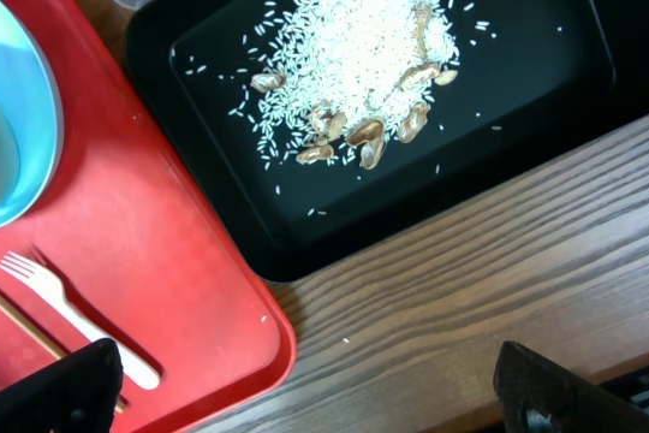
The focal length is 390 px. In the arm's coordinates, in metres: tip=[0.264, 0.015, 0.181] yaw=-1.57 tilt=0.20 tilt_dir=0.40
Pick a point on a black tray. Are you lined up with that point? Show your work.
Black tray: pixel (555, 84)
Where the gripper would land: (329, 199)
Offset right in the image: about 0.142 m
Offset up in the image: about 0.079 m
Image right, in the arm's axes = (cos(yaw), sin(yaw)) = (cos(-1.57), sin(-1.57)) = (0.001, -1.000)
Image up, in the arm's axes = (-sin(yaw), cos(yaw)) = (1.000, 0.001)
Move = offset right * image right + offset up * image up = 0.142 * (0.001, -1.000) + 0.079 * (1.000, 0.001) = (0.079, -0.142) m
New position = tip + move = (0.264, 0.015) + (0.079, -0.142) = (0.343, -0.127) m
Length of the move = sqrt(0.079^2 + (-0.142)^2) = 0.162 m
Lined up (within 0.02 m)? 0.162 >= 0.02, so no
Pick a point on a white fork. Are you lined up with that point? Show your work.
White fork: pixel (35, 276)
Where the gripper would land: (329, 199)
Offset right in the image: about -0.237 m
Offset up in the image: about -0.070 m
Image right, in the arm's axes = (cos(yaw), sin(yaw)) = (cos(-1.57), sin(-1.57)) = (0.001, -1.000)
Image up, in the arm's axes = (-sin(yaw), cos(yaw)) = (1.000, 0.001)
Move = offset right * image right + offset up * image up = -0.237 * (0.001, -1.000) + (-0.070) * (1.000, 0.001) = (-0.070, 0.237) m
New position = tip + move = (0.264, 0.015) + (-0.070, 0.237) = (0.194, 0.252) m
Length of the move = sqrt((-0.070)^2 + 0.237^2) = 0.247 m
Lined up (within 0.02 m)? 0.247 >= 0.02, so no
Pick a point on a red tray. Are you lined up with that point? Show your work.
Red tray: pixel (123, 226)
Where the gripper would land: (329, 199)
Offset right in the image: about -0.159 m
Offset up in the image: about -0.027 m
Image right, in the arm's axes = (cos(yaw), sin(yaw)) = (cos(-1.57), sin(-1.57)) = (0.001, -1.000)
Image up, in the arm's axes = (-sin(yaw), cos(yaw)) = (1.000, 0.001)
Move = offset right * image right + offset up * image up = -0.159 * (0.001, -1.000) + (-0.027) * (1.000, 0.001) = (-0.027, 0.159) m
New position = tip + move = (0.264, 0.015) + (-0.027, 0.159) = (0.237, 0.174) m
Length of the move = sqrt((-0.027)^2 + 0.159^2) = 0.161 m
Lined up (within 0.02 m)? 0.161 >= 0.02, so no
